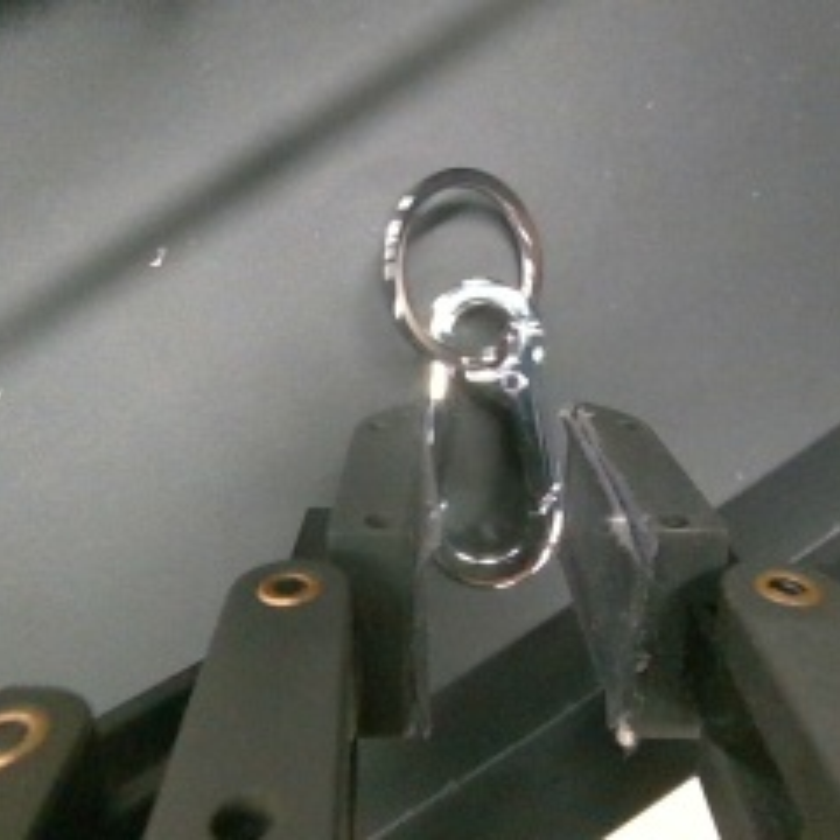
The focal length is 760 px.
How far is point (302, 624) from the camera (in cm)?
6.6
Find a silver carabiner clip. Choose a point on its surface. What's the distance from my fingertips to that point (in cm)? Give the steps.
Where the fingertips would meet: at (488, 470), depth ≈ 11.4 cm
Silver carabiner clip: at (491, 372), depth ≈ 10.9 cm
Ahead = object depth - fingertip depth = 10.9 - 11.4 = -0.5 cm
Right of the fingertips ≈ 0.0 cm
Down from the fingertips ≈ -1.4 cm
Distance = √(ahead² + right² + down²) = √((-0.5)² + 0.0² + (-1.4)²) = 1.5 cm
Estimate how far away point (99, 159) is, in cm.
11.8
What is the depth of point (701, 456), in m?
0.13
